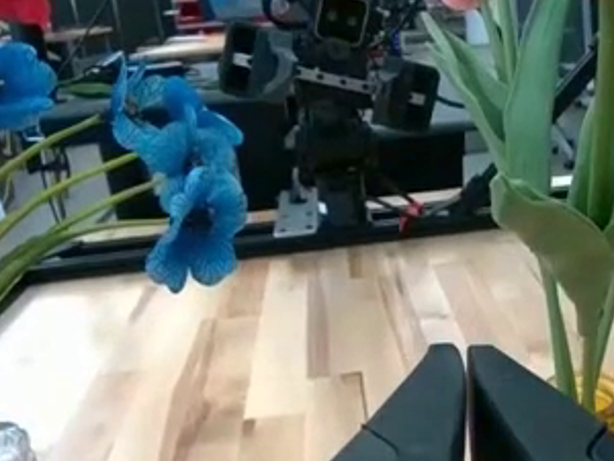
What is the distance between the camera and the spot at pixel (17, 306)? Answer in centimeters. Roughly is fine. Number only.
72
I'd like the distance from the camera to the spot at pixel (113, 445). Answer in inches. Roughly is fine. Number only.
19
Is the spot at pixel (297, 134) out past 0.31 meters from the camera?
Yes
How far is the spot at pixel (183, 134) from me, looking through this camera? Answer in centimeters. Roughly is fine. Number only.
20
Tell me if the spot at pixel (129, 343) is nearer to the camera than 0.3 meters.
No
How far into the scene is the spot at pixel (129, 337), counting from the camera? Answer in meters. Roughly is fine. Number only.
0.63
